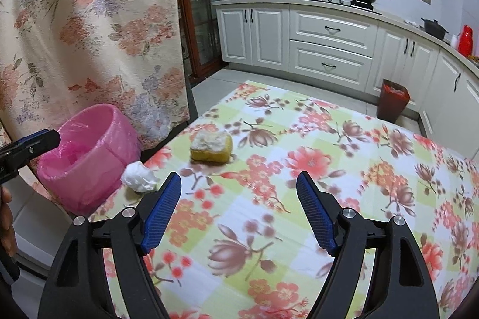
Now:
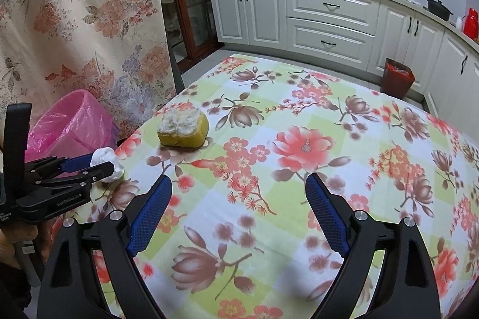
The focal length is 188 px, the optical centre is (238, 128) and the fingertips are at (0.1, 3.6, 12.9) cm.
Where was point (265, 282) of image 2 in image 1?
[284, 263]
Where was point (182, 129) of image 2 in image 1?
[213, 147]
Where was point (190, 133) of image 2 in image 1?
[220, 150]
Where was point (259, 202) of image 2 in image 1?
[277, 204]
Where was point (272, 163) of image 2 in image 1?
[285, 175]
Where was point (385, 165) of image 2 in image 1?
[373, 176]
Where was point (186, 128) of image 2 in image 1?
[216, 146]
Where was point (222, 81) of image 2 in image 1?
[239, 106]
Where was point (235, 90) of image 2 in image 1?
[251, 115]
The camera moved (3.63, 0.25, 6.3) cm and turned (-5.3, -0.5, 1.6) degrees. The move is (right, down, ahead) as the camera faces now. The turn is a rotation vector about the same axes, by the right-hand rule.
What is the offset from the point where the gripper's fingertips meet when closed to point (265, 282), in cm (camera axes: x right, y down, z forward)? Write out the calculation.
Match in image 1: (284, 263)
Lens distortion: too large to triangulate
Depth by eye ≈ 12.7 cm
Right of the camera ≈ 2.5 cm
Down from the camera ≈ 14.2 cm
Offset = (right, down, depth) − fingertips = (2.5, 14.2, 12.7) − (0.1, 3.6, 12.9) = (2.4, 10.6, -0.2) cm
Would closing now pinch that exact spot? no
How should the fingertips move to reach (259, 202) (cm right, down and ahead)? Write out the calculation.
Match in image 1: (277, 204)
Lens distortion: too large to triangulate
Depth by eye ≈ 18.7 cm
Right of the camera ≈ 2.2 cm
Down from the camera ≈ 7.9 cm
Offset = (right, down, depth) − fingertips = (2.2, 7.9, 18.7) − (0.1, 3.6, 12.9) = (2.1, 4.3, 5.8) cm
Would closing now pinch that exact spot? no
